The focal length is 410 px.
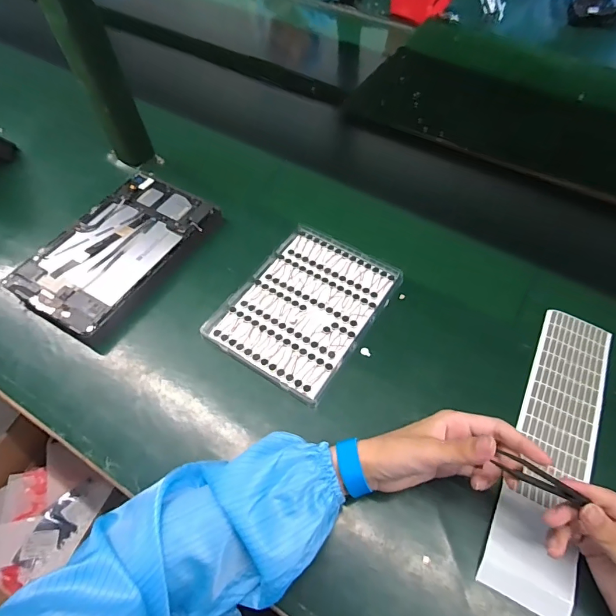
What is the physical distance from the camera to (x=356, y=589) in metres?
0.35

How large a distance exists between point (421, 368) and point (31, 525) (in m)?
0.87

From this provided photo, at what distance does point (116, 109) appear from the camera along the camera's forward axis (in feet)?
1.92

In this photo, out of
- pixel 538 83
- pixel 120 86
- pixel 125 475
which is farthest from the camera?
pixel 538 83

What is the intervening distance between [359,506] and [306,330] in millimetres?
203

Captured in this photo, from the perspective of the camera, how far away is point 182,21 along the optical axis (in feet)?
5.19

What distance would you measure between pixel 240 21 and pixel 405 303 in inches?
60.33

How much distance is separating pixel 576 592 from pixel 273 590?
264mm

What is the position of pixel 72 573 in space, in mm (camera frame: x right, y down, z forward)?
(-177, 200, 312)

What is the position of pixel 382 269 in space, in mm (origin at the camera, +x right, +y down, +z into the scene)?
(100, -51, 537)

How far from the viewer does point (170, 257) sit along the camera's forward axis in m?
0.54

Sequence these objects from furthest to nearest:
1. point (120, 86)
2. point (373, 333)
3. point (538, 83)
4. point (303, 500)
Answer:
point (538, 83) > point (120, 86) > point (373, 333) > point (303, 500)

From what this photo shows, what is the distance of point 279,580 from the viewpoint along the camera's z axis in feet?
1.03

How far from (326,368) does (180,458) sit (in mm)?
180

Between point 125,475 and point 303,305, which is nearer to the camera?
point 125,475

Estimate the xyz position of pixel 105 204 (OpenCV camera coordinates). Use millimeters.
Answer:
(-282, -144, 590)

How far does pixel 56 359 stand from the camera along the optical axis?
1.613 ft

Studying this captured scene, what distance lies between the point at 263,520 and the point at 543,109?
0.88m

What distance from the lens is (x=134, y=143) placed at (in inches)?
24.91

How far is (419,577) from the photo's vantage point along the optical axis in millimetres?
356

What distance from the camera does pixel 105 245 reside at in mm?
551

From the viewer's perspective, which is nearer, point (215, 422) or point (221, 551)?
point (221, 551)

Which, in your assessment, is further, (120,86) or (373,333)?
(120,86)
